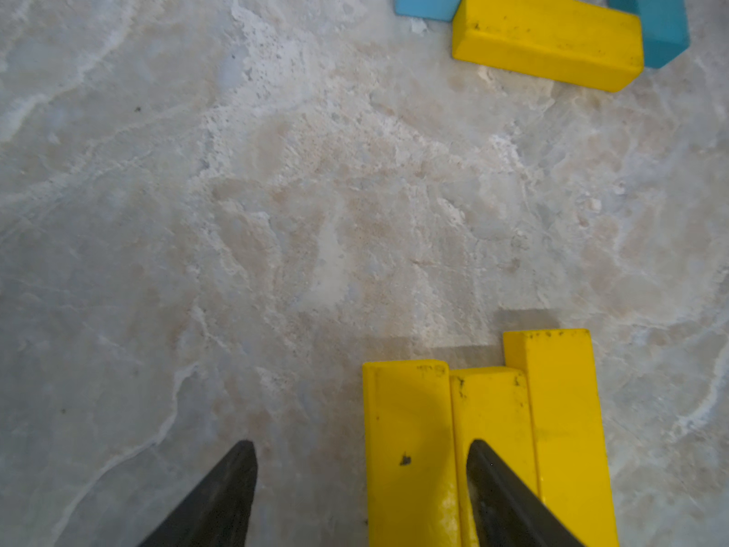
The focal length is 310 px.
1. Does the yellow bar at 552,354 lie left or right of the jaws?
Right
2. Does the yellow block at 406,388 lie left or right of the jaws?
Right
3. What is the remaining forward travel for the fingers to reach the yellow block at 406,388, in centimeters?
Approx. 1.7 cm
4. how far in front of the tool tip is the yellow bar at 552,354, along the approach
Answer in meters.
Approx. 0.030 m
